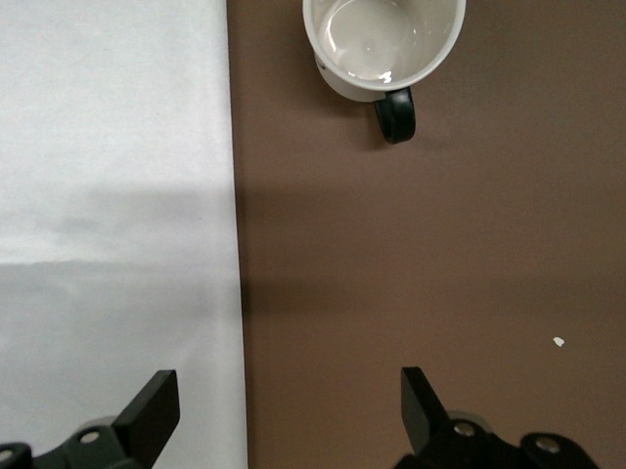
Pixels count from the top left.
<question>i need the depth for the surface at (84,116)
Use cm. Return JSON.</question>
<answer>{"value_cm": 32.1}</answer>
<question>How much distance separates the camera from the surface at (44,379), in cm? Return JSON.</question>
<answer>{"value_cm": 37.3}</answer>
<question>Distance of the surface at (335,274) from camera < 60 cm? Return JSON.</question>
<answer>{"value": true}</answer>
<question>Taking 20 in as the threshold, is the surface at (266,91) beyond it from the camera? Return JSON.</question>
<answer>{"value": false}</answer>
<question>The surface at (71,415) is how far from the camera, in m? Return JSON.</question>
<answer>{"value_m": 0.381}</answer>
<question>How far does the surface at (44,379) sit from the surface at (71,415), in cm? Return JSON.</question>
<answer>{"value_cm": 4.6}</answer>
